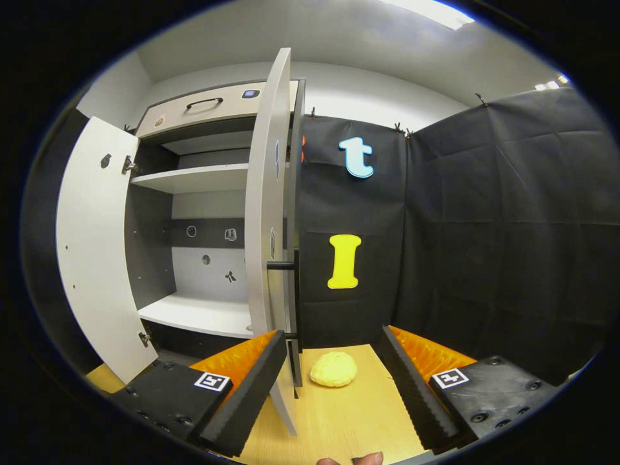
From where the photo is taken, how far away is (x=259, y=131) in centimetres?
18.2

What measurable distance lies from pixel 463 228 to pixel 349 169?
688 mm

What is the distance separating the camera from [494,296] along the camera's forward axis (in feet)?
1.76

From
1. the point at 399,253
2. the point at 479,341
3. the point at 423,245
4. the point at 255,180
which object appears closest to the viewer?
the point at 255,180

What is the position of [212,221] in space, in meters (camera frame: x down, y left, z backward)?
(-0.049, 0.368, -0.717)

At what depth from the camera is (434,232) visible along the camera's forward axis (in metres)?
0.91

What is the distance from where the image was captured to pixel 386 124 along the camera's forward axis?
3.933 ft

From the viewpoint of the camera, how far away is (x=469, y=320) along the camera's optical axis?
62.4 centimetres

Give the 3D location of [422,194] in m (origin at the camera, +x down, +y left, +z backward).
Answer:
(-0.244, -0.622, -1.016)

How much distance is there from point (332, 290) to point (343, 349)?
1.197ft

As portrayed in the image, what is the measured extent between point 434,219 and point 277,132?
37.78 inches

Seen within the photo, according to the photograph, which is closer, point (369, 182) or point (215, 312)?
point (215, 312)

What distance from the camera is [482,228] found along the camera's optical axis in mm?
640

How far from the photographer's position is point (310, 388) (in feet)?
1.79

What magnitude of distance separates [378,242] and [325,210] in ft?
1.19

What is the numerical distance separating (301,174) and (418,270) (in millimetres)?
853

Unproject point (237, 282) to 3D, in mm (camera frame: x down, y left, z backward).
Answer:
(211, 277, -730)

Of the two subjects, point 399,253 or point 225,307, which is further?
point 399,253

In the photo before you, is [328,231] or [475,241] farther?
[328,231]

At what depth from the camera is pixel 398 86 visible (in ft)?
4.21

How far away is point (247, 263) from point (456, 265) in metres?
0.94

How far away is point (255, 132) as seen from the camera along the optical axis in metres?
0.18

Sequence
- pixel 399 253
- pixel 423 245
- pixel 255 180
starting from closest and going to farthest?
pixel 255 180 → pixel 423 245 → pixel 399 253
